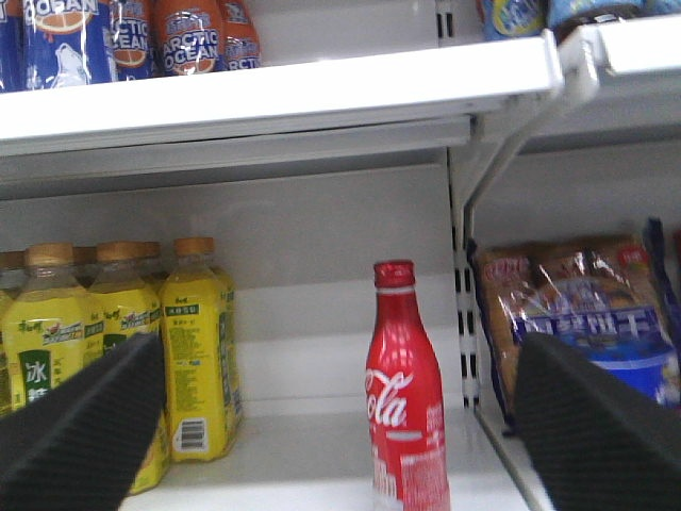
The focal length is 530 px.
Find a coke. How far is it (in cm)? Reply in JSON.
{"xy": [407, 389], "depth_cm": 35.0}
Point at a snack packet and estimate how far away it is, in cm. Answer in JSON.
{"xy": [575, 319], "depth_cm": 52.3}
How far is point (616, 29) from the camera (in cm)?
26.8
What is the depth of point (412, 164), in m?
0.612
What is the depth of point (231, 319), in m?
0.600
